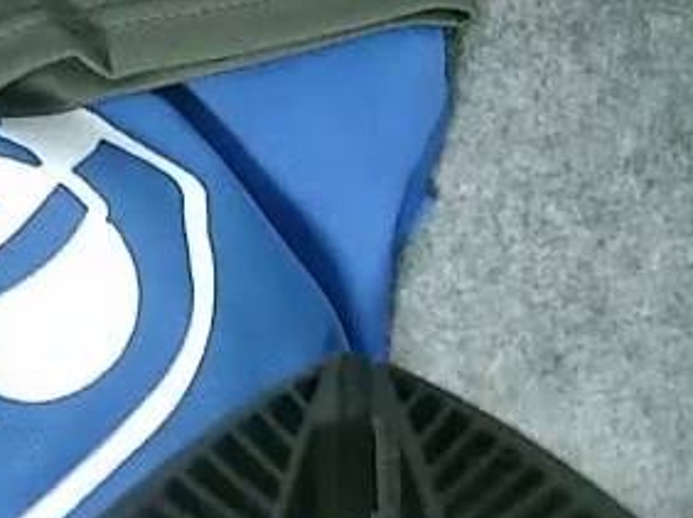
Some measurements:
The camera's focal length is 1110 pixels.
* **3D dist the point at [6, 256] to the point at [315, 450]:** 107 millimeters
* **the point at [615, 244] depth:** 254 millimeters
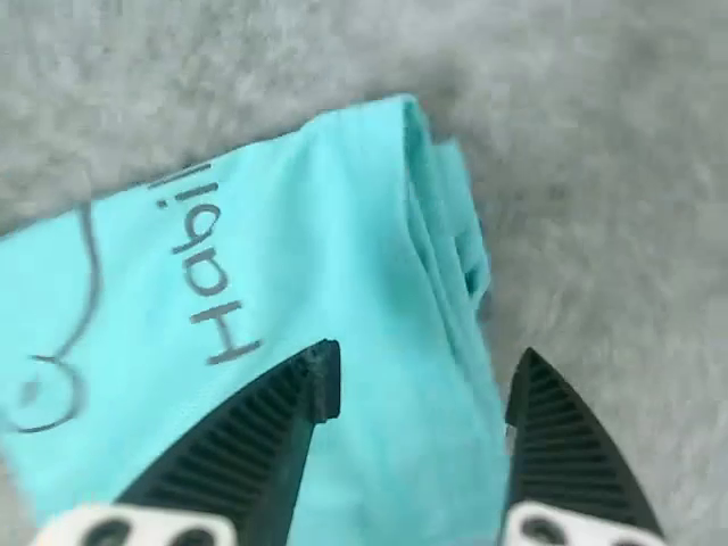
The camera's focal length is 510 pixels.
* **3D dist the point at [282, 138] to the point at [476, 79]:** 62 millimeters
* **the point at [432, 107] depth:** 160 millimeters
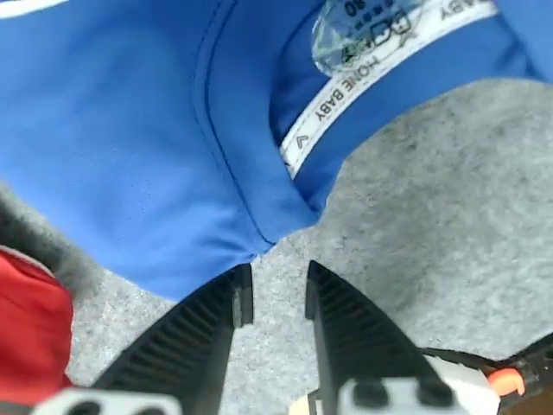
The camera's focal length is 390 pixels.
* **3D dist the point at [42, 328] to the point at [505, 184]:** 205 millimeters
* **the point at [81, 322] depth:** 194 millimeters
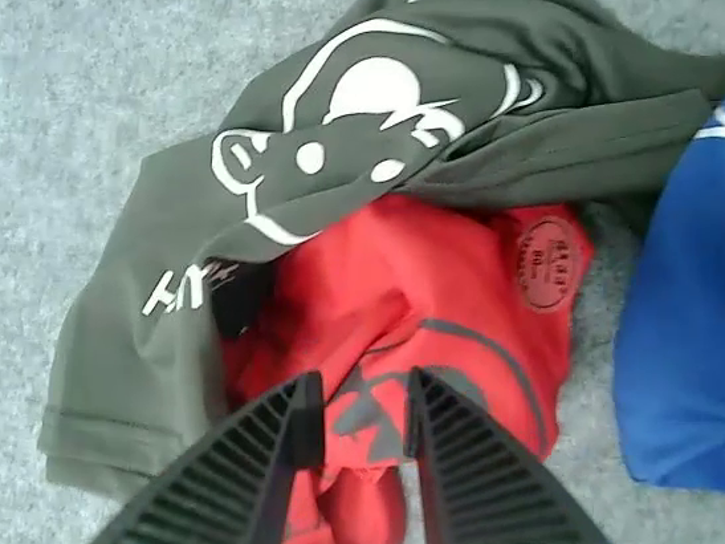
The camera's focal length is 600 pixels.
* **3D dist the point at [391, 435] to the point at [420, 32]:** 154 millimeters
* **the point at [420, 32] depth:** 237 millimeters
